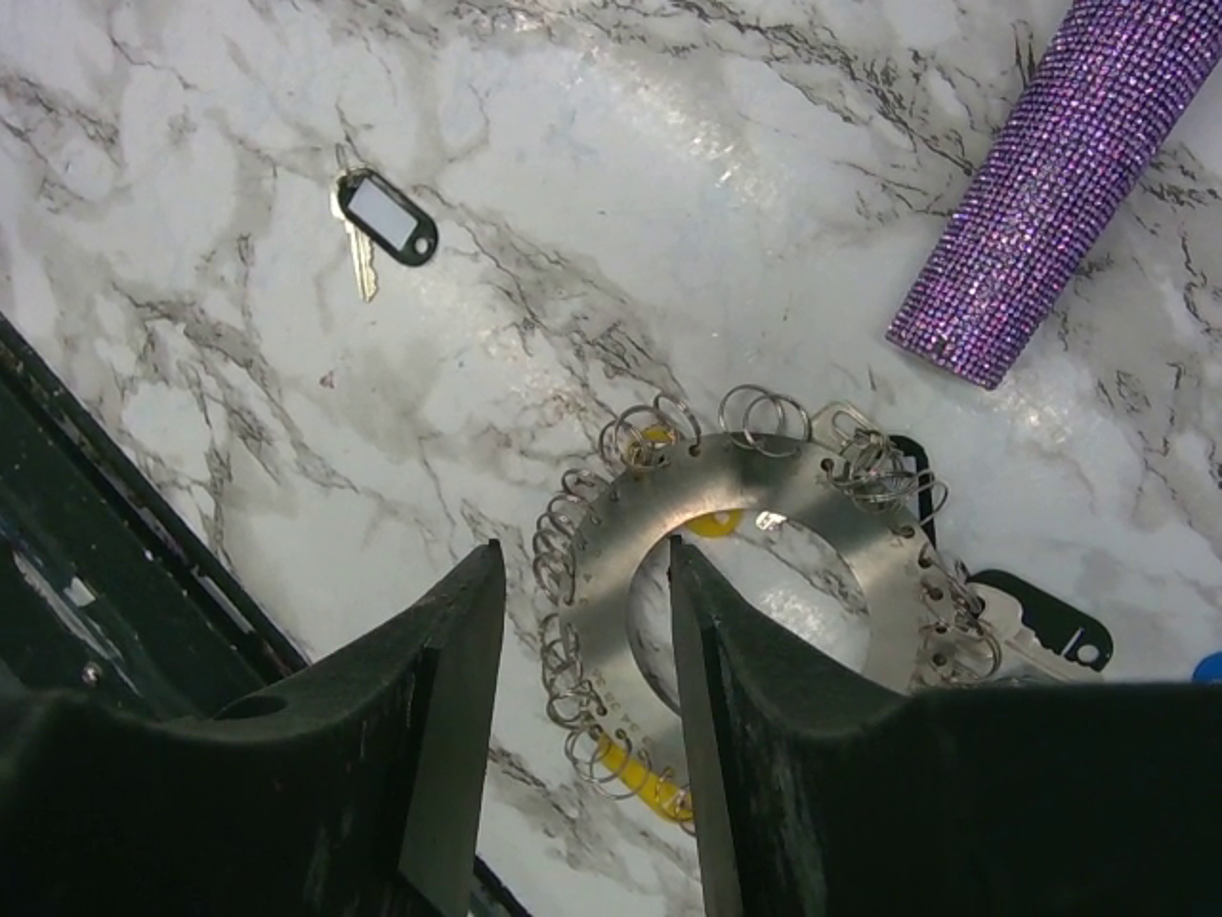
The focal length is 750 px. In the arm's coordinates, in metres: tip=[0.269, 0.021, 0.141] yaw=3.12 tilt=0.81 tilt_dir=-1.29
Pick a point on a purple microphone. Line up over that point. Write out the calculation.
Purple microphone: at (1127, 65)
Where the gripper would land: (702, 483)
Gap right in the image: about 0.115 m
Gap up in the image: about 0.115 m
Image right, in the arm's axes = (cos(yaw), sin(yaw)) = (cos(3.12), sin(3.12)) = (-1.000, 0.022)
Image up, in the arm's axes = (-sin(yaw), cos(yaw)) = (-0.022, -1.000)
Move = gap right * image right + gap up * image up = 0.115 * (-1.000, 0.022) + 0.115 * (-0.022, -1.000) = (-0.118, -0.112) m
Goal = tip + move = (0.269, 0.021) + (-0.118, -0.112) = (0.151, -0.091) m
Distance to move = sqrt((-0.118)^2 + (-0.112)^2) = 0.163 m
Already lined up (within 0.02 m)? 0.163 >= 0.02, so no
